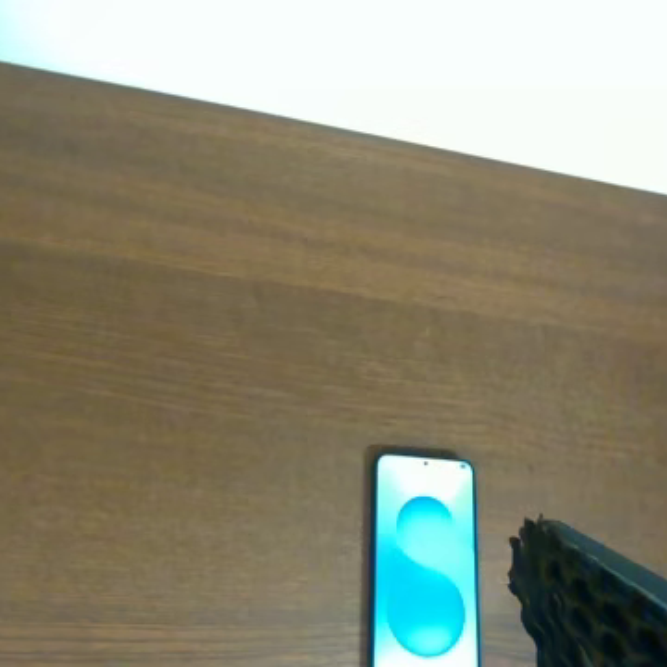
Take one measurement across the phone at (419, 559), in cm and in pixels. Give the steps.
Actual size ≈ 7.6 cm
Opposite edges: (371, 559), (477, 559)
Apparent size = 477 - 371 = 106 px
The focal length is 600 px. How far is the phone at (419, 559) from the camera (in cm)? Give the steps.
Distance = focal length · actual size / apparent size = 600 · 7.6 / 106 = 43.0 cm
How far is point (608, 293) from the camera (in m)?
0.518
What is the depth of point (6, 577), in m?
0.370
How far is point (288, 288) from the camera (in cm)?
46.2
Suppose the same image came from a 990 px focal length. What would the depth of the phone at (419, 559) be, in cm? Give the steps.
Distance = focal length · actual size / apparent size = 990 · 7.6 / 106 = 71.0 cm
